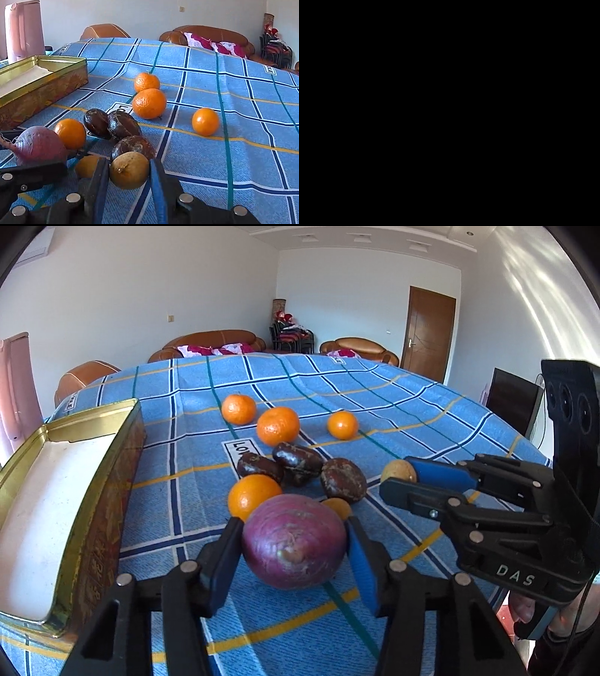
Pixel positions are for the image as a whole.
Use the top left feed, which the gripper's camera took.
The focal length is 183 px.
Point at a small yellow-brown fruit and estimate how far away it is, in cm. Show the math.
Position in the image: (129, 170)
Edge pixels: (129, 151), (129, 189)
Size in pixels = 189 - 151 = 38 px
True size: about 2.5 cm
Distance = focal length * true size / size in pixels = 183 * 2.5 / 38 = 12.0 cm
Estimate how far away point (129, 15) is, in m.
2.401
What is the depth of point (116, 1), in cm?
224.5
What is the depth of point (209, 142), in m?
0.208
